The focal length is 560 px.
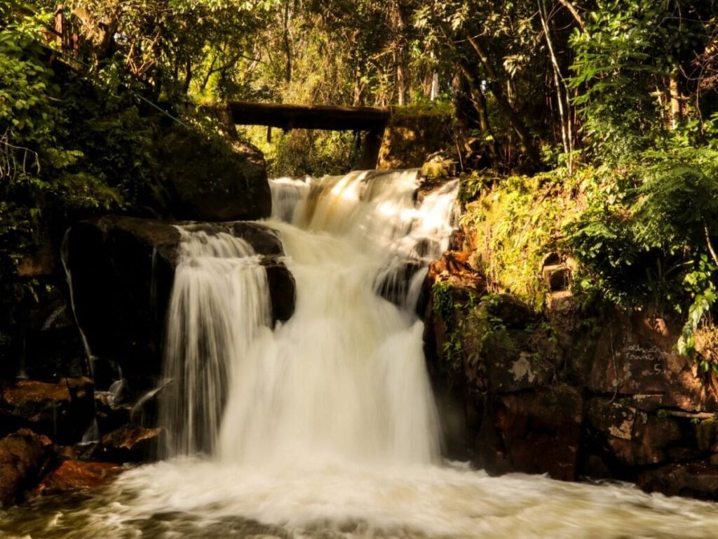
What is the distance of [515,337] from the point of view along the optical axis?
22.4 ft

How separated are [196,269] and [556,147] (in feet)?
19.7

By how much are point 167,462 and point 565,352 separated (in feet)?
16.7

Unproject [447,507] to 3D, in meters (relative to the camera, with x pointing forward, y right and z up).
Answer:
(5.62, 0.89, -2.39)

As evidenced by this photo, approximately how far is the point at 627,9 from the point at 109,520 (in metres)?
8.27

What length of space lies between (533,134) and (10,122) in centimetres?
796

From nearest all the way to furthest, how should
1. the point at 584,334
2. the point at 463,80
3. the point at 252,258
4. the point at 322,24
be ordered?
1. the point at 584,334
2. the point at 252,258
3. the point at 463,80
4. the point at 322,24

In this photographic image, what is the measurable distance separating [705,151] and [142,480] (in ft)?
24.2

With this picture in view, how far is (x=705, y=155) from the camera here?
629cm

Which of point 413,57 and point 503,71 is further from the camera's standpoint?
point 413,57

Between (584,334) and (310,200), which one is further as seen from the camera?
(310,200)

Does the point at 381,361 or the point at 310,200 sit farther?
the point at 310,200

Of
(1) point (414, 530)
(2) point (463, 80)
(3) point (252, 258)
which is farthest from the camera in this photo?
(2) point (463, 80)

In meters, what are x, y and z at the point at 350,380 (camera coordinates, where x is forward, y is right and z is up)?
(7.64, -0.12, -1.52)

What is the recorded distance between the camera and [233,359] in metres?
7.70

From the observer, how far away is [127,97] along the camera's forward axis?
9.75 m

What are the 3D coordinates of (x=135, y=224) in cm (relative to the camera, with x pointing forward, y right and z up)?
(798, -319, 64)

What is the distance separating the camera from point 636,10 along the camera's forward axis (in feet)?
22.8

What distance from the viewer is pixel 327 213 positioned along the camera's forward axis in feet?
39.9

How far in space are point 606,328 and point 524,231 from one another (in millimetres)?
1763

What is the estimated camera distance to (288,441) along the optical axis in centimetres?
713

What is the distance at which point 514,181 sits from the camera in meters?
8.48

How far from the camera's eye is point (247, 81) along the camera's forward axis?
1958 cm
